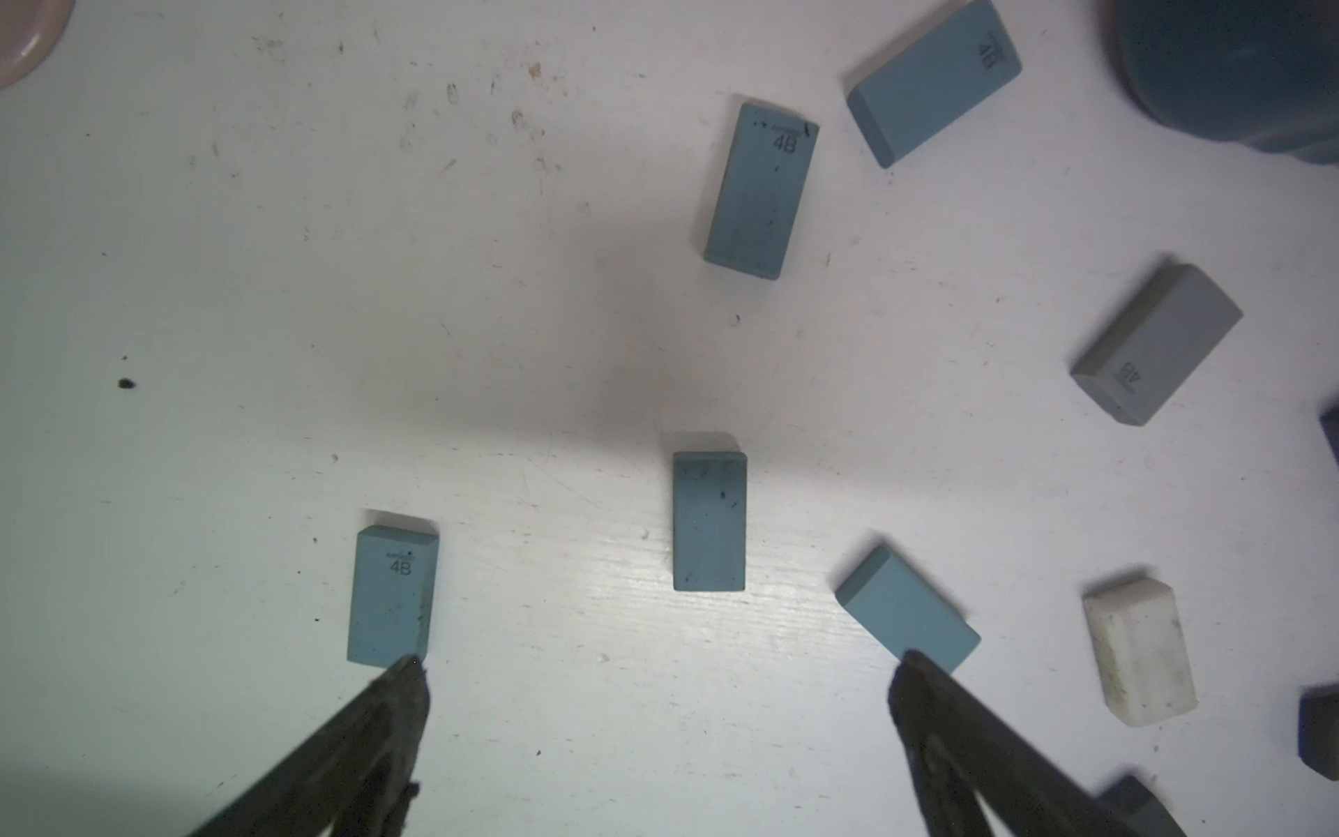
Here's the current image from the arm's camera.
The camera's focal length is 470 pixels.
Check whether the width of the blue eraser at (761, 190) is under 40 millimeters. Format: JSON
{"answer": true}
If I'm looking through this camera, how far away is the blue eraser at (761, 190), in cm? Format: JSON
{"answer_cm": 14.4}
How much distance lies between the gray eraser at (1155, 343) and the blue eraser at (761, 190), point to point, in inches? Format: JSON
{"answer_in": 5.3}
